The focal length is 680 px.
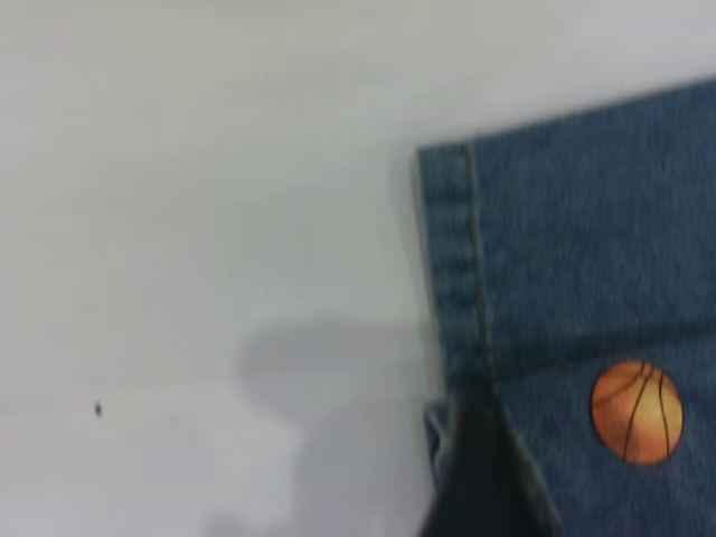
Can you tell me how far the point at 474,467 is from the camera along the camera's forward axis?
0.317 feet

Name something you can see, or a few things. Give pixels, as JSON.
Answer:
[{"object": "hem", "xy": [453, 281]}]

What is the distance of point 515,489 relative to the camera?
0.299 feet
